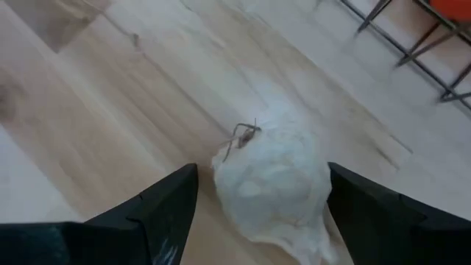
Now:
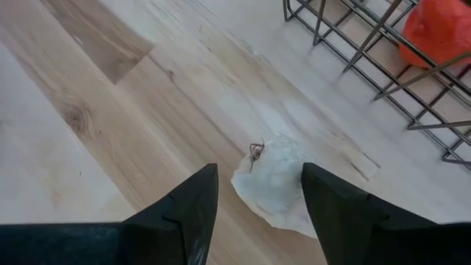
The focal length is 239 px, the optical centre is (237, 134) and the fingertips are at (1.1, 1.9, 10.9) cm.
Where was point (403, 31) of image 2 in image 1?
out of view
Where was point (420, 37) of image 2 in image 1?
out of view
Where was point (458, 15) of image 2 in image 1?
out of view
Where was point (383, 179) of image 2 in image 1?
[417, 168]
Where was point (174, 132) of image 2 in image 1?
[140, 115]
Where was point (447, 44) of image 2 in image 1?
out of view
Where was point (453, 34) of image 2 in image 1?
out of view
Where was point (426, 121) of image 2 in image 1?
[463, 90]
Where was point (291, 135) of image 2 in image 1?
[295, 112]
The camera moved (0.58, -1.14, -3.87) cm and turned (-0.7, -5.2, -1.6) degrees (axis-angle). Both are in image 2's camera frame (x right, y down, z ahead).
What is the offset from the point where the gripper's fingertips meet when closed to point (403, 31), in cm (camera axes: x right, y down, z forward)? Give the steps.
Match in image 1: out of view, so can't triangulate
Estimated depth ~ 13.2 cm
Right of the camera ~ 9.3 cm
Down from the camera ~ -5.8 cm
From the fingertips = (right, down, depth) - fingertips = (9.3, -5.8, 13.2) - (1.1, 1.9, 10.9) = (8.2, -7.7, 2.3) cm
Between the fingers? no
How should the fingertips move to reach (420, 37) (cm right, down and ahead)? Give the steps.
Match in image 1: out of view, so can't triangulate
Estimated depth ~ 12.4 cm
Right of the camera = (x - centre x) * depth / focal length = (420 - 237) * 12.4 / 239 = 9.5 cm
Down from the camera = (y - centre y) * depth / focal length = (37 - 134) * 12.4 / 239 = -5.0 cm
From the fingertips = (right, down, depth) - fingertips = (9.5, -5.0, 12.4) - (1.1, 1.9, 10.9) = (8.4, -6.9, 1.5) cm
Between the fingers? no
